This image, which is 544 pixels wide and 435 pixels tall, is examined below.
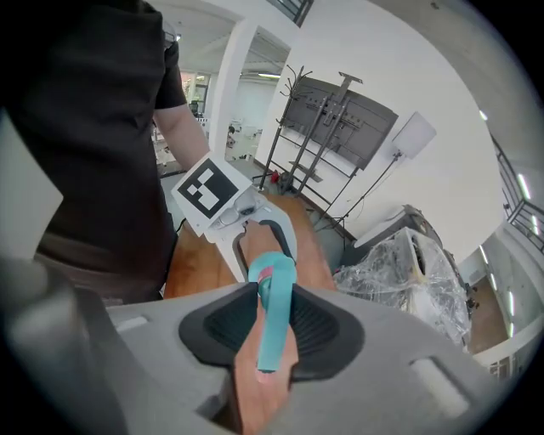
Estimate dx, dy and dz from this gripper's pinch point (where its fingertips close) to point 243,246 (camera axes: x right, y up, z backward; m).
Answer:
(-0.101, -0.048, -0.338)

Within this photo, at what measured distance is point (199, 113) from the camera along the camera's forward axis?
3174 mm

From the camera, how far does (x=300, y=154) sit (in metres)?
1.339

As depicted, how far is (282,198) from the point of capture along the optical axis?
723 millimetres

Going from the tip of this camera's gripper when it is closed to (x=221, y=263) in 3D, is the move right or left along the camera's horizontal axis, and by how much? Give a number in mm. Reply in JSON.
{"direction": "left", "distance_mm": 160}

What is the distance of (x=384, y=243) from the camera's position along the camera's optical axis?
0.530 meters

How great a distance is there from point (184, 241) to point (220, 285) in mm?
195

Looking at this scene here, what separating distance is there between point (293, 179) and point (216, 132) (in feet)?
4.420

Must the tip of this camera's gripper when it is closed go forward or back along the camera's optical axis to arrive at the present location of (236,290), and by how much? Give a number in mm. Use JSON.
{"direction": "back", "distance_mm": 20}

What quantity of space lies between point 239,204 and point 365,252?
1.414m

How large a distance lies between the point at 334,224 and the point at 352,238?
0.324 metres

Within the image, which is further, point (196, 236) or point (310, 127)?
point (310, 127)

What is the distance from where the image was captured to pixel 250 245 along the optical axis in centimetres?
46.0

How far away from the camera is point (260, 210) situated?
0.185 meters

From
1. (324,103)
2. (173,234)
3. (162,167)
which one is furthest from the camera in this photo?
(162,167)

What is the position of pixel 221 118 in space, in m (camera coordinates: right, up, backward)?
(-0.742, 1.418, -1.473)

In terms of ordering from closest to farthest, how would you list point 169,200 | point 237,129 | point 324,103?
point 324,103 < point 169,200 < point 237,129

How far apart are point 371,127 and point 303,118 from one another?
716mm

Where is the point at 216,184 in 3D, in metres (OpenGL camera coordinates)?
(-0.064, 0.038, -0.133)

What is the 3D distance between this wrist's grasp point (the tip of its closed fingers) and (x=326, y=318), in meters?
0.061

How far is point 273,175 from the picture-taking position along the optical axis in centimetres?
202.8

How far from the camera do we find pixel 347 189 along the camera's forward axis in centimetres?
138.6

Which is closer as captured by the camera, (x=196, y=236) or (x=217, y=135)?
(x=196, y=236)

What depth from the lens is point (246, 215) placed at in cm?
17.4

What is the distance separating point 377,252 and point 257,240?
0.616m

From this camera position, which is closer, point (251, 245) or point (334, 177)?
point (251, 245)

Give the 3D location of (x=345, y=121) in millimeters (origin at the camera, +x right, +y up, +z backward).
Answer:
(685, 926, -962)
